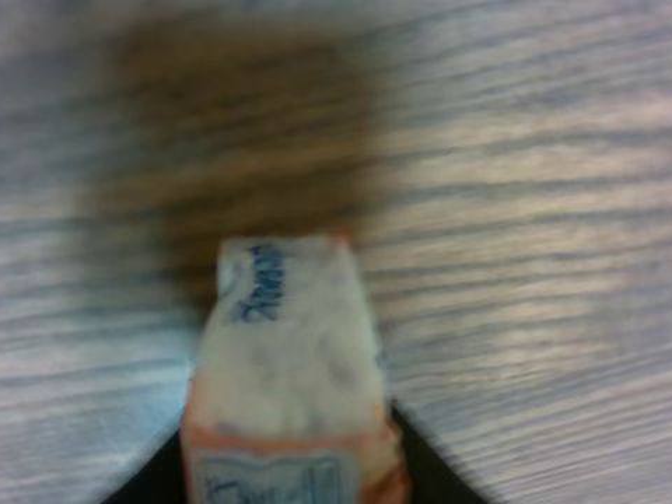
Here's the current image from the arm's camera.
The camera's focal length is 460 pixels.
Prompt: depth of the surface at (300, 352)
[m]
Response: about 0.069 meters

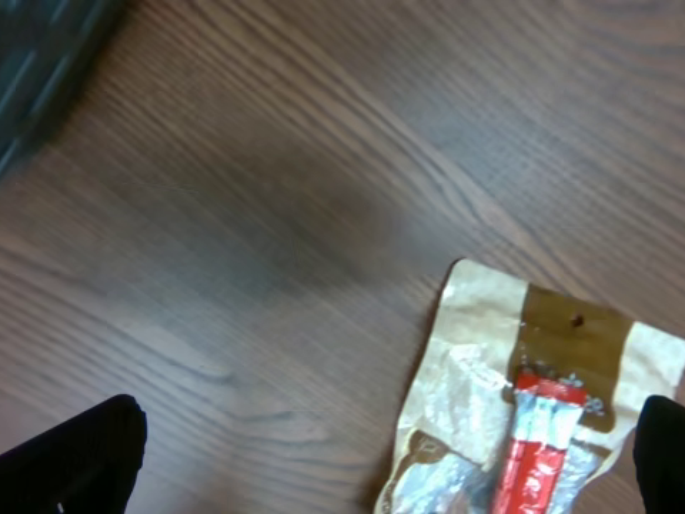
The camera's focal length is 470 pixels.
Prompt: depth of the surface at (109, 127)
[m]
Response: about 0.227 meters

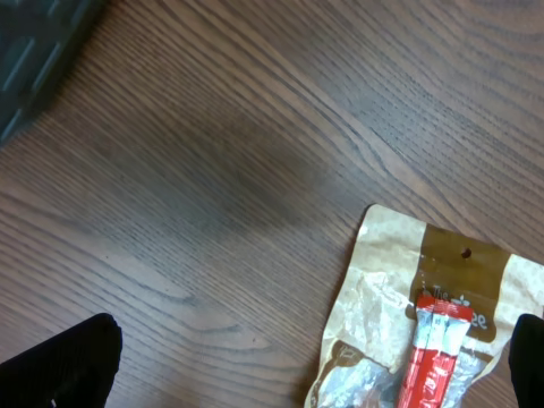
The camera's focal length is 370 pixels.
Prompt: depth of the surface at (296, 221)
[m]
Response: about 0.244 meters

